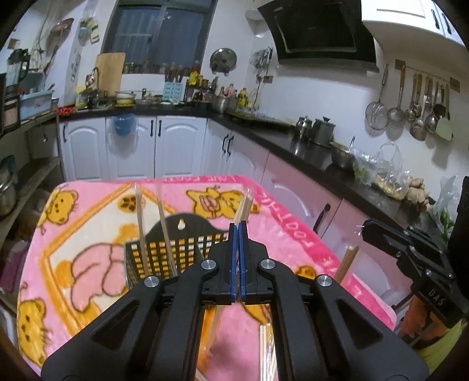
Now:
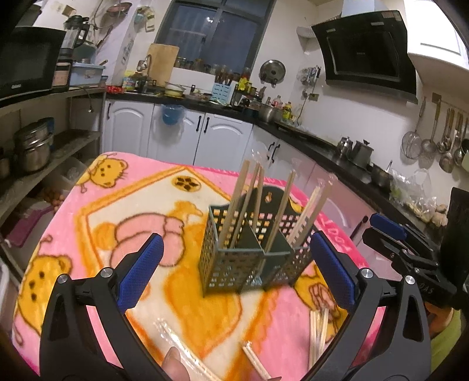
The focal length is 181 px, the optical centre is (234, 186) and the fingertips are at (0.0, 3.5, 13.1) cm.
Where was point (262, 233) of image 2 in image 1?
[190, 255]
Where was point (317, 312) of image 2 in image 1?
[268, 326]
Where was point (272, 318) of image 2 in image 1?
[216, 335]
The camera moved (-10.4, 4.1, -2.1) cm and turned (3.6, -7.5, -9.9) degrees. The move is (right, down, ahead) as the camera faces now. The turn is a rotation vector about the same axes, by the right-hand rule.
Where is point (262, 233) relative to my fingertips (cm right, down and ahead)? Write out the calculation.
In image 1: (190, 255)
Lens distortion: too large to triangulate
Depth ≈ 30.0 cm
Right of the camera ≈ 4.8 cm
Down from the camera ≈ 8.0 cm
From the fingertips = (right, down, depth) - fingertips = (4.8, 8.0, 30.0) - (0.0, 3.5, 13.1) = (4.8, 4.5, 16.9) cm
Between the fingers? no
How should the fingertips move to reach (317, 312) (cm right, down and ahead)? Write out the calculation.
In image 1: (268, 326)
Lens distortion: too large to triangulate
Depth ≈ 24.2 cm
Right of the camera ≈ 15.0 cm
Down from the camera ≈ 22.8 cm
From the fingertips = (right, down, depth) - fingertips = (15.0, 22.8, 24.2) - (0.0, 3.5, 13.1) = (15.0, 19.3, 11.1) cm
Between the fingers? no
